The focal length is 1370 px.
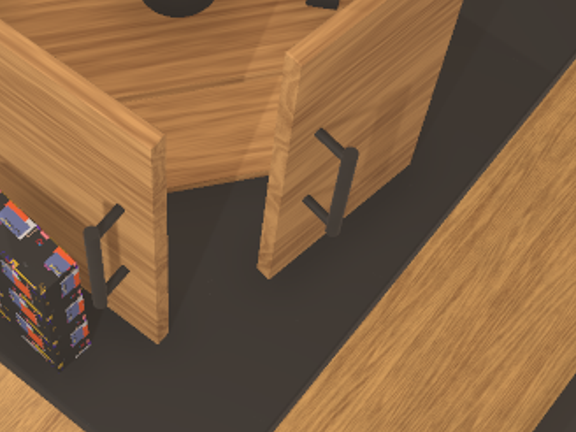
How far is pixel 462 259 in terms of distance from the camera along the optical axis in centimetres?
206.2

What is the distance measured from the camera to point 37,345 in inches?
42.69

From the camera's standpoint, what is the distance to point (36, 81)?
0.849 m

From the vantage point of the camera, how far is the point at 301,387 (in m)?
1.110

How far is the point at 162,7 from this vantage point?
1035 millimetres

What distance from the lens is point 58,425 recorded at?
1.905 meters

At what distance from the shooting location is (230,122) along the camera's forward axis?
1199 millimetres

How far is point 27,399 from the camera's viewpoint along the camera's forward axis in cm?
191.7

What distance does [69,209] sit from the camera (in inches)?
39.31
